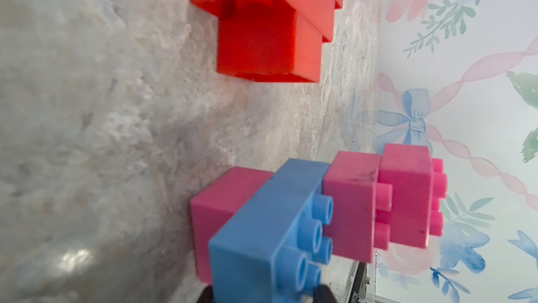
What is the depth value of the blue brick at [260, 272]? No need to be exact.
~0.07 metres
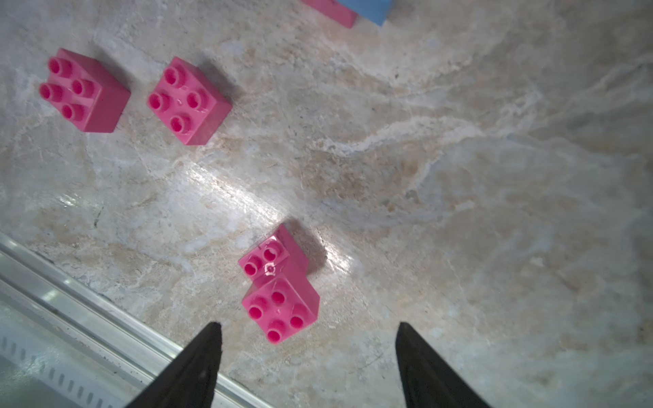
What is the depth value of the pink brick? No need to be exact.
~0.12 metres
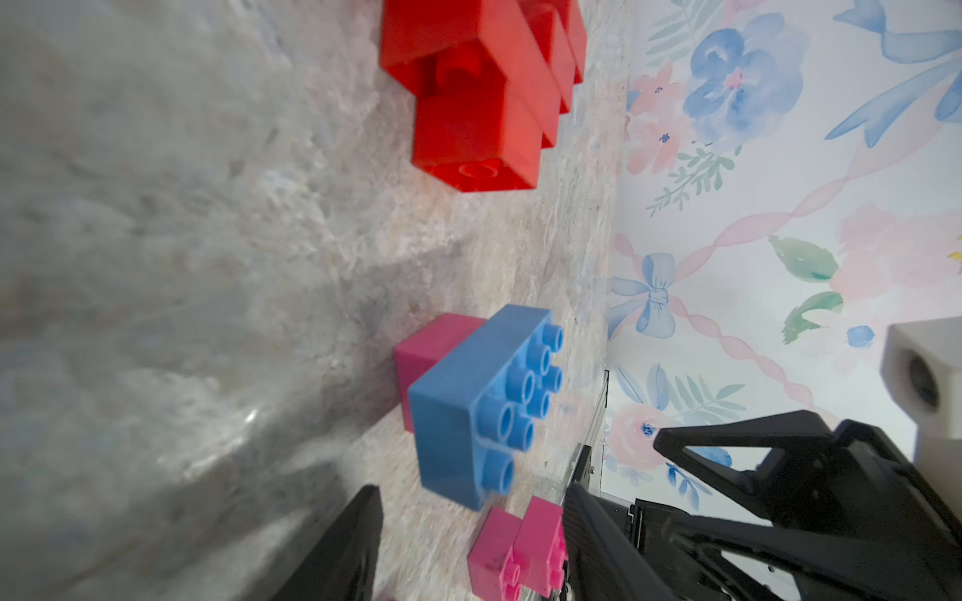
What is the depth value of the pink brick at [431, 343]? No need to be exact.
~0.10 metres
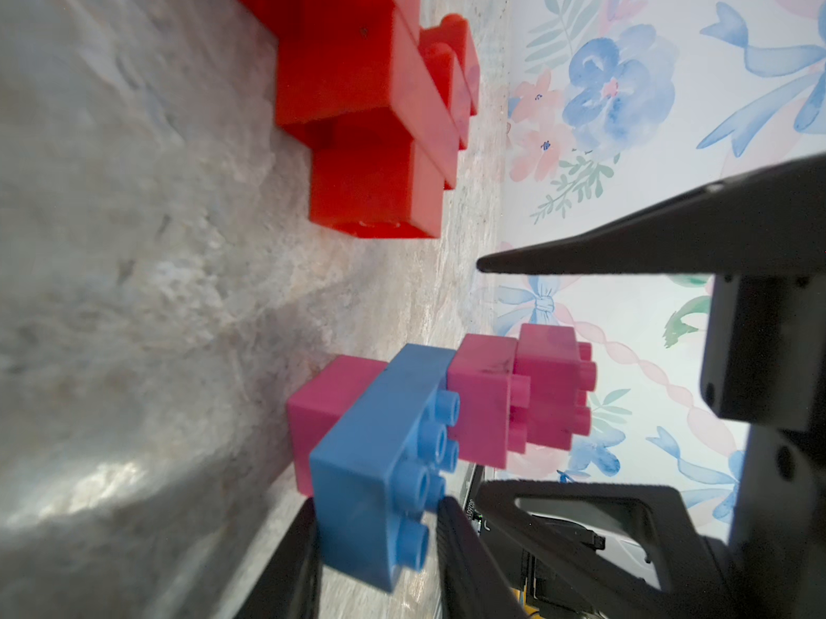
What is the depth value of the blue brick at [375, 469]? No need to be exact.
~0.07 metres
